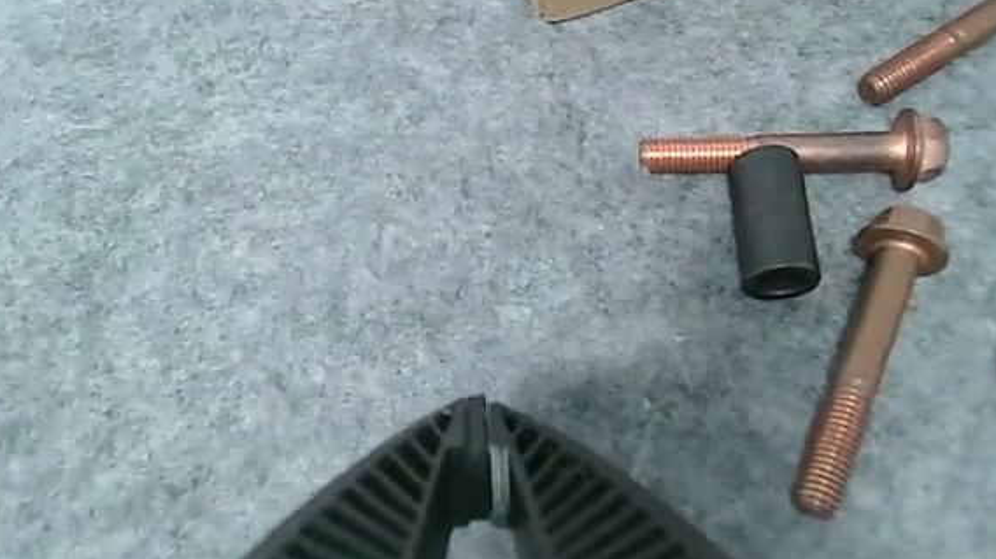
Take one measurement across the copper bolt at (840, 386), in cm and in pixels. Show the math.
Actual size ≈ 6.6 cm
Edges: (792, 496), (919, 209)
Size in pixels = √((919 - 792)² + (496 - 209)²) = 314 px
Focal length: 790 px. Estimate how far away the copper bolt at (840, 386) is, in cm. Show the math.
Distance = focal length × actual size / size in pixels = 790 × 6.6 / 314 = 16.6 cm
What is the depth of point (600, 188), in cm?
18.4
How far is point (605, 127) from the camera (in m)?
0.19
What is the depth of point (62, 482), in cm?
16.1
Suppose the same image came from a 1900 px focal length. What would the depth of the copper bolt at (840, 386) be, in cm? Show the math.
Distance = focal length × actual size / size in pixels = 1900 × 6.6 / 314 = 39.9 cm
